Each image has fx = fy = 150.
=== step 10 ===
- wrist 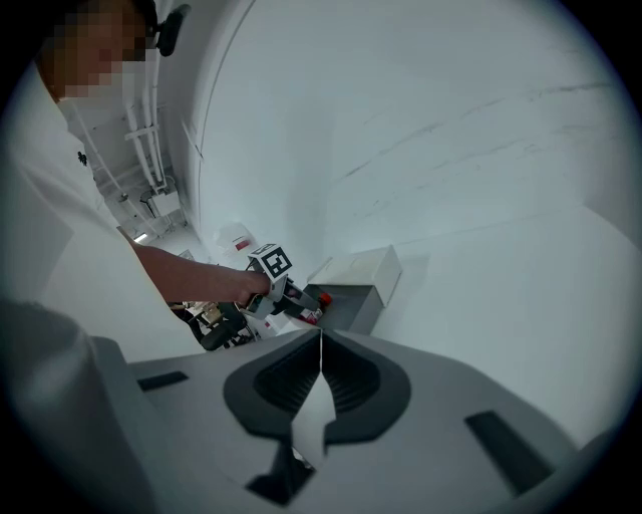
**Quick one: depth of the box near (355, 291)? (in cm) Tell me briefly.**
That's 38.8 cm.

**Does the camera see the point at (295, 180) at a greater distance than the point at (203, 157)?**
No.

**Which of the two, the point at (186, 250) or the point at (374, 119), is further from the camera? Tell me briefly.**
The point at (186, 250) is more distant.

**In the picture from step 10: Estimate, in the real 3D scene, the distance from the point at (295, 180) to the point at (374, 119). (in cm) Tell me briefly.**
Roughly 40.7 cm.

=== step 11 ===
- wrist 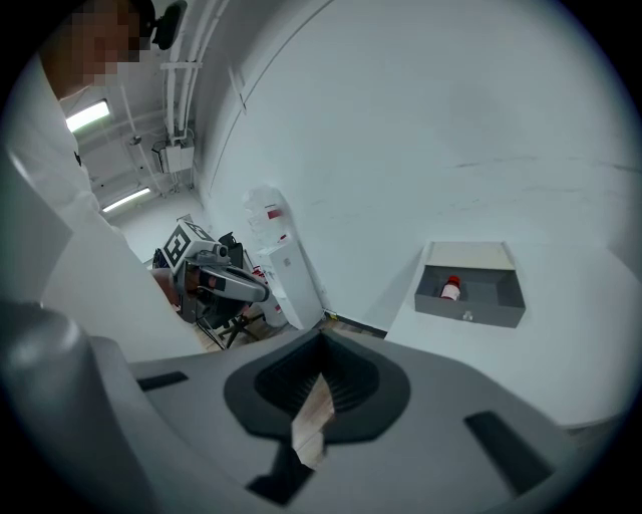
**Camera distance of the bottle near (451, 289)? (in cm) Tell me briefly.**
About 26.4 cm from the camera.

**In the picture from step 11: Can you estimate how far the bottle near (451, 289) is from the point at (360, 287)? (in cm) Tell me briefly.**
~69.1 cm

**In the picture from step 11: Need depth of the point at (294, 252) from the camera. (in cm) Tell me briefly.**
It's about 112.3 cm away.

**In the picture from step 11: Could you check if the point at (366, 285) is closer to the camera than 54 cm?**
No.

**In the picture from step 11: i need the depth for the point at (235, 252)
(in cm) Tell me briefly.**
About 130.3 cm from the camera.

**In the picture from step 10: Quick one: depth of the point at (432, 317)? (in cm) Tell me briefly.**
It's roughly 21.5 cm from the lens.

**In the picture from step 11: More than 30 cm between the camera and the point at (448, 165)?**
Yes.

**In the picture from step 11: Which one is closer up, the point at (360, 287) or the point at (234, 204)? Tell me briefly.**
Looks like the point at (360, 287).

